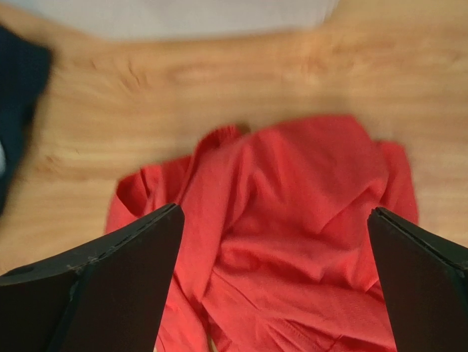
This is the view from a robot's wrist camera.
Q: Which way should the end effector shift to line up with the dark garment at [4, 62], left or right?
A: The dark garment at [4, 62]? left.
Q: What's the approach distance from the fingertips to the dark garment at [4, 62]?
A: The dark garment at [4, 62]: 19.6 cm.
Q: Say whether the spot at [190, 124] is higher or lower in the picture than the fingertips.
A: The spot at [190, 124] is higher in the picture.
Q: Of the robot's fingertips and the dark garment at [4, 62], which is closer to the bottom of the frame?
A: The robot's fingertips are closer to the bottom edge than the dark garment at [4, 62].
